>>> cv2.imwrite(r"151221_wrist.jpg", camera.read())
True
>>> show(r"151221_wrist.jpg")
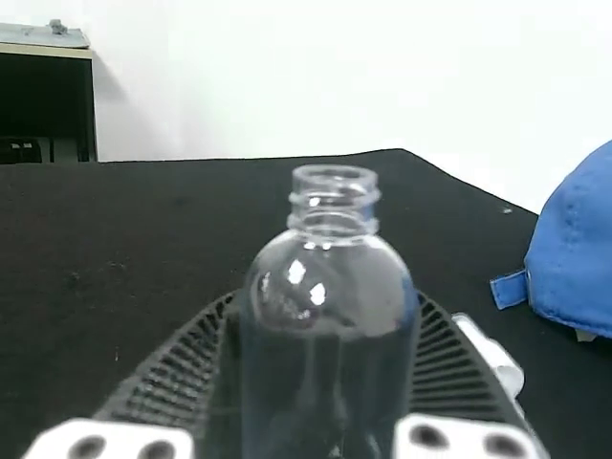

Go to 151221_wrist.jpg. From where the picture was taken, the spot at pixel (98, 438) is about seventy-four millimetres away.
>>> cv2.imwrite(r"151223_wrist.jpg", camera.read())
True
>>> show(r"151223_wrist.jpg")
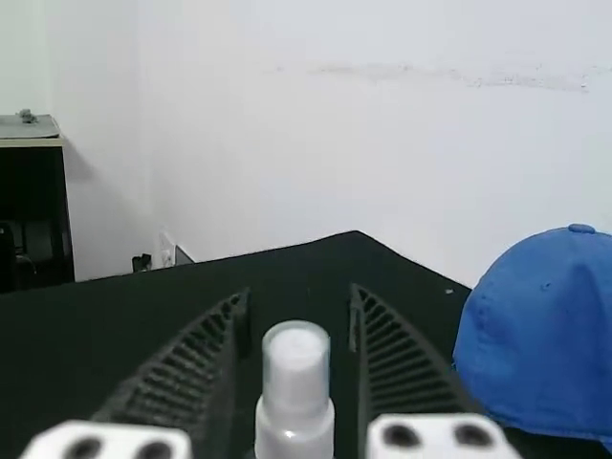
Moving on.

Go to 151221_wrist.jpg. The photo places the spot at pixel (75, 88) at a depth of one thousand four hundred eighty-six millimetres.
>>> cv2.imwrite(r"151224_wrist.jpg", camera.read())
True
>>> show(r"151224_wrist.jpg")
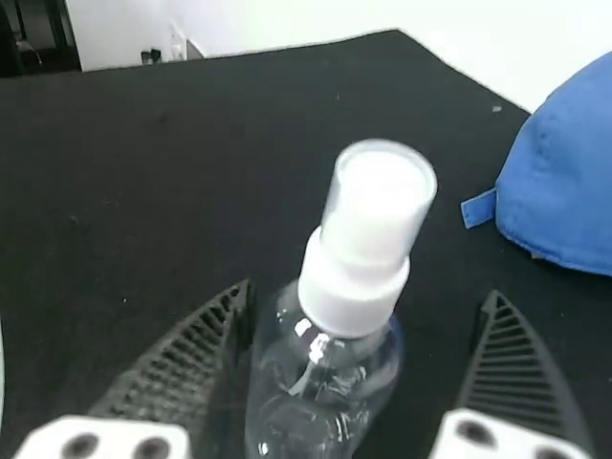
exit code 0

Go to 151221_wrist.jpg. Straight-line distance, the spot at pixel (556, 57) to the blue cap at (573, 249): two hundred fifty-five millimetres.
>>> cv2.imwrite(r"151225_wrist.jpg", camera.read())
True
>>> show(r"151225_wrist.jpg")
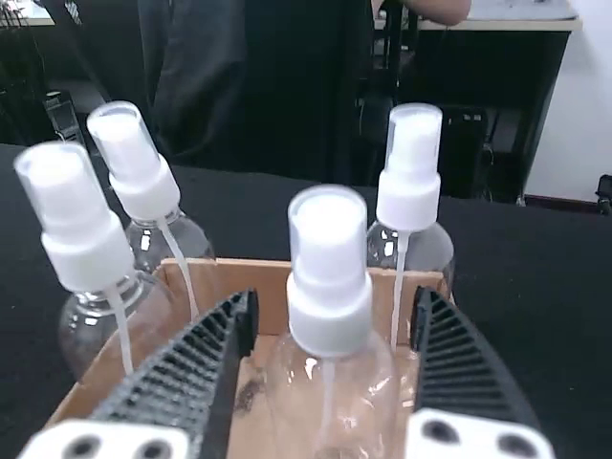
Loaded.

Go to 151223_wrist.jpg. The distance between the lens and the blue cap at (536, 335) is two hundred sixty-three millimetres.
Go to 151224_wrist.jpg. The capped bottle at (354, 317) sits one hundred eleven millimetres from the camera.
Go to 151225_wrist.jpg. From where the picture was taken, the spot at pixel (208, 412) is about eighty-three millimetres away.
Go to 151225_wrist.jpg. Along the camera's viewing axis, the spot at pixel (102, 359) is one hundred forty-six millimetres out.
